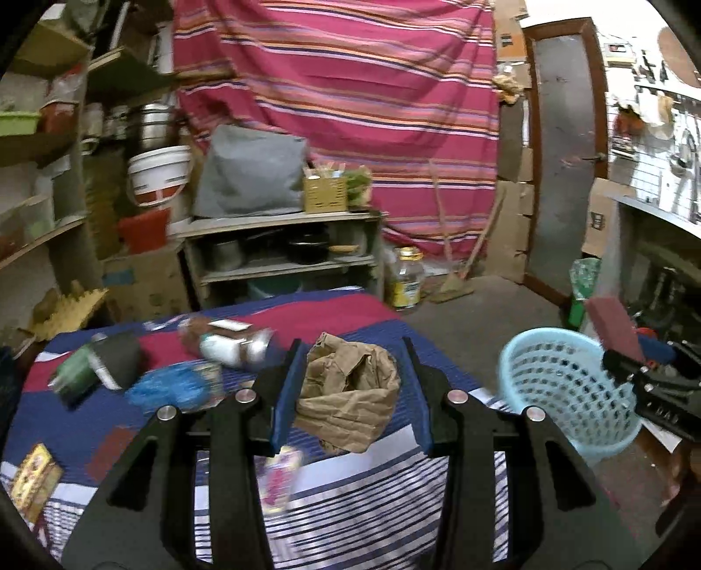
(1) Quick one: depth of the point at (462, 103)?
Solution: 130cm
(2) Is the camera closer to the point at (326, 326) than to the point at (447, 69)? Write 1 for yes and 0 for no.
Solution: 1
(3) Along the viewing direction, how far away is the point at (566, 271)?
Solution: 129cm
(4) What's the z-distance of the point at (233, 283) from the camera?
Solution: 109cm
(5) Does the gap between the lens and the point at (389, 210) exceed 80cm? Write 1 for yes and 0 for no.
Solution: 1
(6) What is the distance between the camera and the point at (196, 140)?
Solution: 102cm
